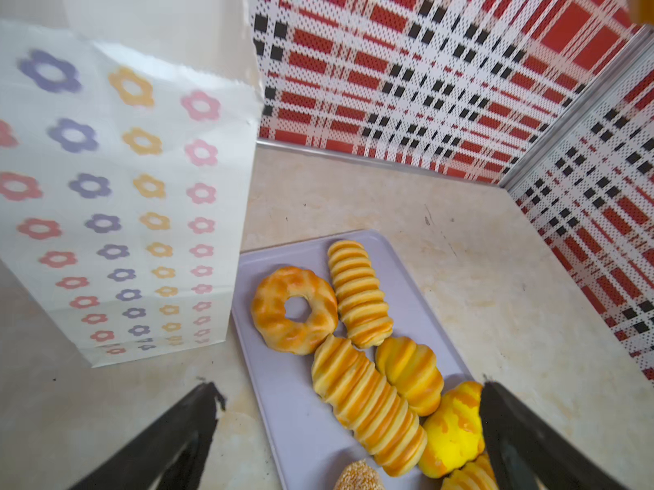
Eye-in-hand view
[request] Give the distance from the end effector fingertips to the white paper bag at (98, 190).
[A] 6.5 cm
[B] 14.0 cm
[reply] [B] 14.0 cm
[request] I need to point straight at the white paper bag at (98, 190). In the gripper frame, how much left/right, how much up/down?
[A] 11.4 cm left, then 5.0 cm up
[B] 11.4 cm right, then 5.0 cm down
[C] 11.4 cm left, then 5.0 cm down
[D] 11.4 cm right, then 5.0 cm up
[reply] [A] 11.4 cm left, then 5.0 cm up
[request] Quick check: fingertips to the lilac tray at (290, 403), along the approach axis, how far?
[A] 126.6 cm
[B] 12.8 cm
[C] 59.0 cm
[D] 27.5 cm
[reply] [B] 12.8 cm
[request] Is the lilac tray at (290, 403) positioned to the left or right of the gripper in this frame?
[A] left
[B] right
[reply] [A] left
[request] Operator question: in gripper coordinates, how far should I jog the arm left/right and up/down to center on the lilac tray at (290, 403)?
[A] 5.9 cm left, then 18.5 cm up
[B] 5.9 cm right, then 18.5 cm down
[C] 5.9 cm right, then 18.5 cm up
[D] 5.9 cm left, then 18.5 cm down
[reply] [D] 5.9 cm left, then 18.5 cm down
